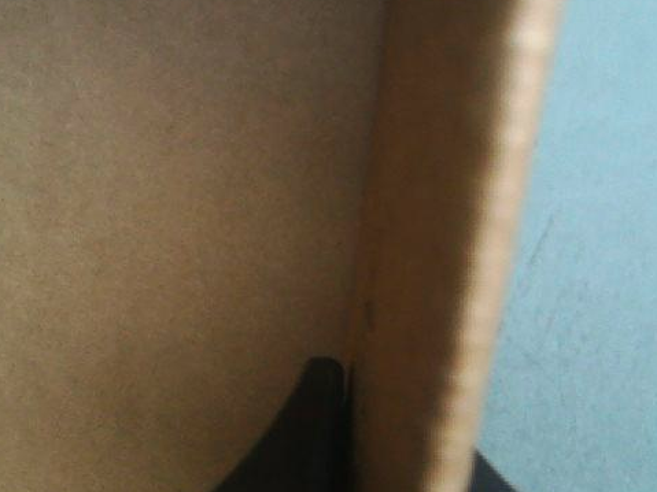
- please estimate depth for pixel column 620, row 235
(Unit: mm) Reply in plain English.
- Measured from the camera, pixel column 620, row 235 is 303 millimetres away.
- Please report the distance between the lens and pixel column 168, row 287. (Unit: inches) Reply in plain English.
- The distance between the lens and pixel column 168, row 287 is 6.9 inches.
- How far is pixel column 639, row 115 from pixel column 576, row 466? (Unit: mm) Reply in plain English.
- The actual distance between pixel column 639, row 115 and pixel column 576, row 466 is close to 161 millimetres.
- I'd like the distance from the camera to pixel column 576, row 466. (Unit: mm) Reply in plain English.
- Pixel column 576, row 466 has a depth from the camera of 290 millimetres.
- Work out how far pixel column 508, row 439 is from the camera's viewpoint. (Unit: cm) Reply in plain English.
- In camera coordinates, pixel column 508, row 439 has a depth of 29.2 centimetres.
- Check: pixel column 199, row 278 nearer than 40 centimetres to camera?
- Yes.
